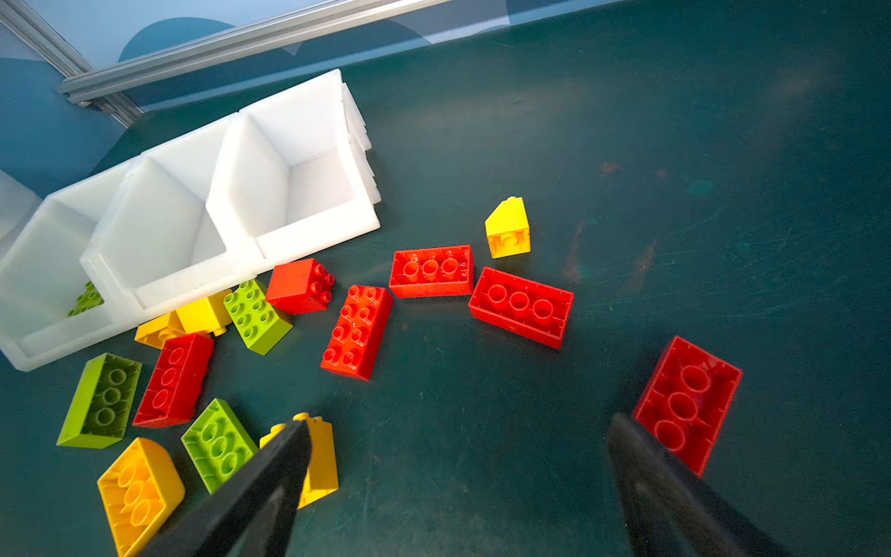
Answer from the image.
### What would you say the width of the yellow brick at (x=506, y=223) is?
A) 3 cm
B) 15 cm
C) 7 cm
A) 3 cm

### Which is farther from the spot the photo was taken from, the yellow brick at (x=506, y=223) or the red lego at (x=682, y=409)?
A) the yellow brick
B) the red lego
A) the yellow brick

